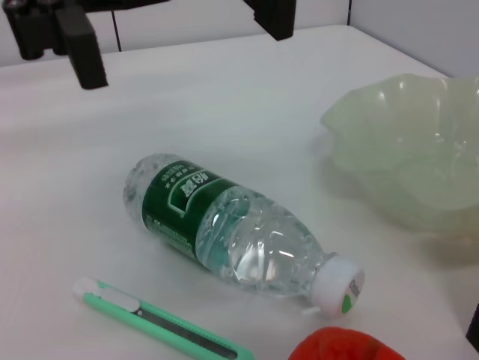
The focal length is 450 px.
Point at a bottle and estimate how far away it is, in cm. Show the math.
Pixel: (250, 241)
Edges: (222, 277), (263, 196)
Size in the image = √((263 − 222)² + (277 − 196)²) = 91 px
Real size ≈ 5.9 cm
Distance from the camera = focal length × real size / size in the image = 450 × 5.9 / 91 = 29.2 cm
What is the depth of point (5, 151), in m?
0.47
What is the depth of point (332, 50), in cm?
70.3
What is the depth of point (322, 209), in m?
0.37
